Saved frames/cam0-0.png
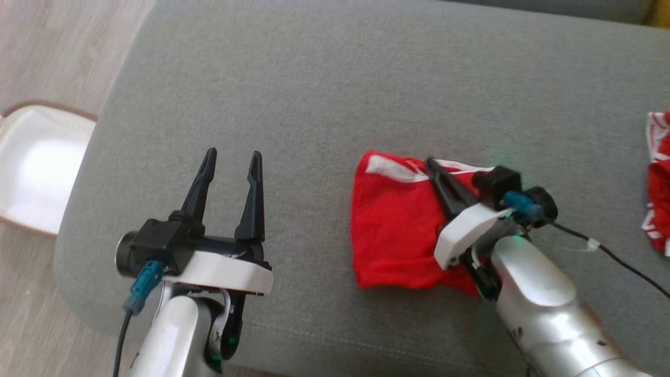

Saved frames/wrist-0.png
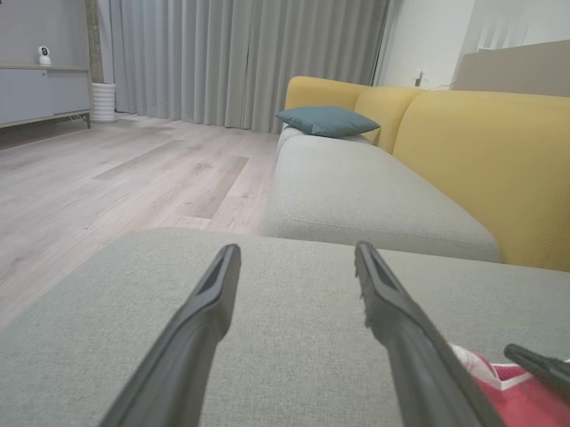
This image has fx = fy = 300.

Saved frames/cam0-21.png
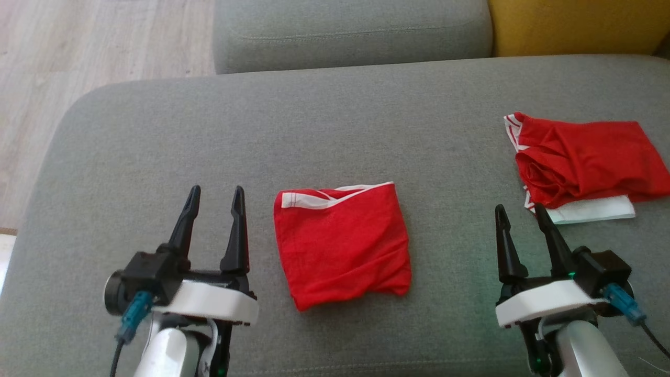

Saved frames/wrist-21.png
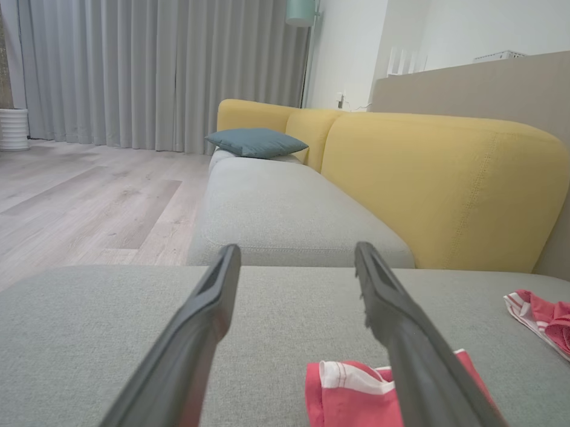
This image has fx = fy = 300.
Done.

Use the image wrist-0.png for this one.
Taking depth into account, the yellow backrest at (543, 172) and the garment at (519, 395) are 63.7 centimetres apart.
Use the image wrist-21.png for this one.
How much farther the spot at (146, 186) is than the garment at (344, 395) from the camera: 192.2 centimetres.
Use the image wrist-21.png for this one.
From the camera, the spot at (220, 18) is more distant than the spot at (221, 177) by 212.1 centimetres.
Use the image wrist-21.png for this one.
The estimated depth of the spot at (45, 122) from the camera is 329.6 centimetres.
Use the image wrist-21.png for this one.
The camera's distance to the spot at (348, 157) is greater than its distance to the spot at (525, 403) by 106.5 centimetres.
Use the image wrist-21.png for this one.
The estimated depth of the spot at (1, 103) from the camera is 256.1 centimetres.
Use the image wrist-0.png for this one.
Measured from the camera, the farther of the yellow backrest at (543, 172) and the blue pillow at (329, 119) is the blue pillow.
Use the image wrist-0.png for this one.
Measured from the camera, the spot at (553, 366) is 19.3 centimetres away.
